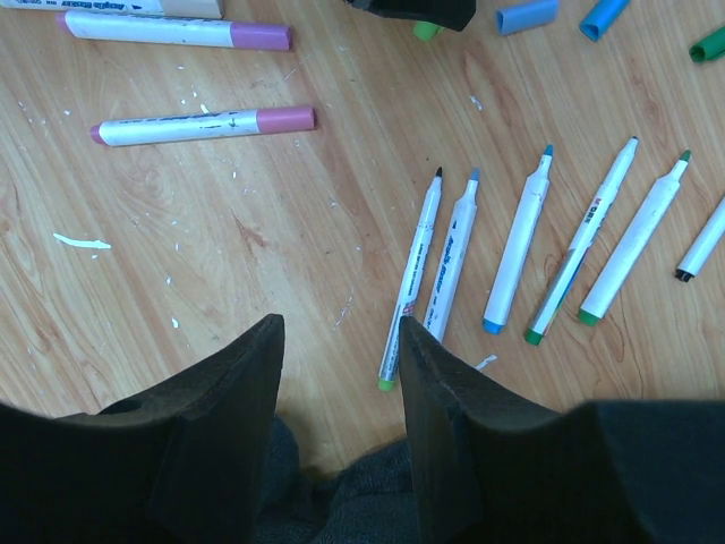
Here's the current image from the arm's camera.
am i left of the pink cap @ x=247, y=34
Return JSON.
Answer: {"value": false}
what's the forward distance to the pink cap @ x=247, y=34 from the fingertips along the gripper's axis
In centimeters, please. Roughly is fine. Return JSON.
Answer: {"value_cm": 16}
Tell me the gap between the fingertips and the white marker @ x=537, y=184. In centimeters, please. Roughly is fine. Return JSON.
Answer: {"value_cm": 16}
